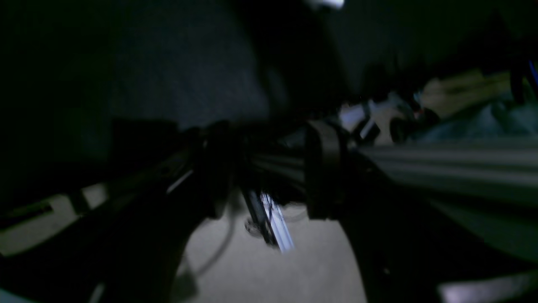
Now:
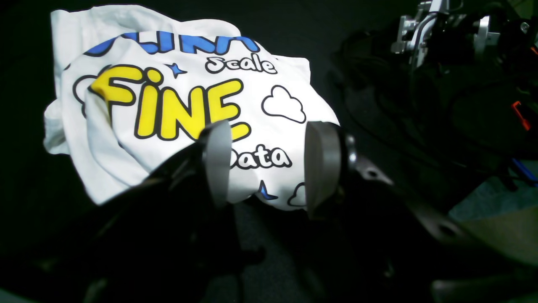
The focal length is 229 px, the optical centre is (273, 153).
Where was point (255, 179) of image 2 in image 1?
out of view
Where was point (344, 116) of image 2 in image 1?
out of view
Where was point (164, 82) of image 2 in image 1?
out of view
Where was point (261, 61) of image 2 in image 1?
out of view
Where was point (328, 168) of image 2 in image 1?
moved
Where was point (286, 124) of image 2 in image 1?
out of view
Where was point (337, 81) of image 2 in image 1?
out of view
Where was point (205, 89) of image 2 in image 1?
out of view
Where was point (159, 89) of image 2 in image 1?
out of view
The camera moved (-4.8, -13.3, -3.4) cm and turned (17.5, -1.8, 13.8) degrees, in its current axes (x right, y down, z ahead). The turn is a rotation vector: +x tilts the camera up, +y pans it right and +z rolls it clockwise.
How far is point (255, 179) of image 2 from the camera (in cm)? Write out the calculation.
Match in image 1: out of view, so can't triangulate
Depth ~ 19.7 cm
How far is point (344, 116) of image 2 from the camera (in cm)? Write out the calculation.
Match in image 1: out of view, so can't triangulate
Depth ~ 31.8 cm
